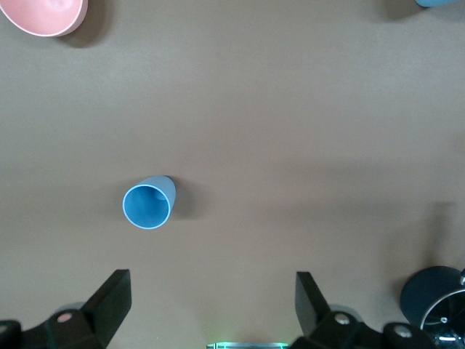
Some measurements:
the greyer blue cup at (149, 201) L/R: left
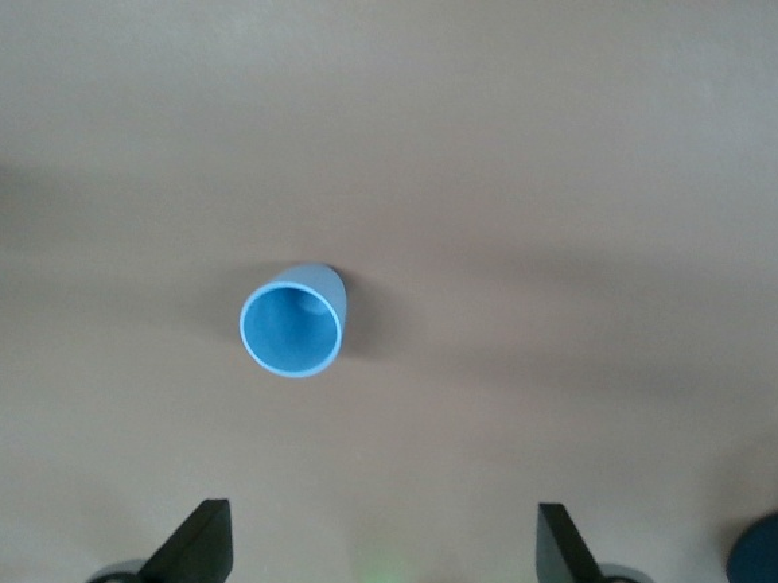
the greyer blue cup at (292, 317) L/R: left
